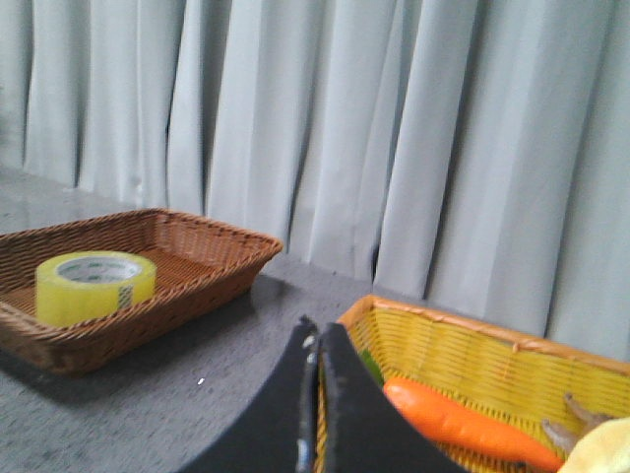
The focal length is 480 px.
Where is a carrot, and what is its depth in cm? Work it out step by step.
Location: (440, 419)
Edge pixels: (463, 447), (478, 413)
Size in pixels = √((478 - 463)² + (447 - 413)²) = 37 px
Physical size ≈ 2.9 cm
Distance from the camera = focal length × physical size / size in pixels = 480 × 2.9 / 37 = 37.6 cm
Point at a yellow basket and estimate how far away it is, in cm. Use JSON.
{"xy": [510, 374], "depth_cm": 45.3}
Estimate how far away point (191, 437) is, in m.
0.371
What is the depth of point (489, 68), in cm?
63.3
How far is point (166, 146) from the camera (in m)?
0.896
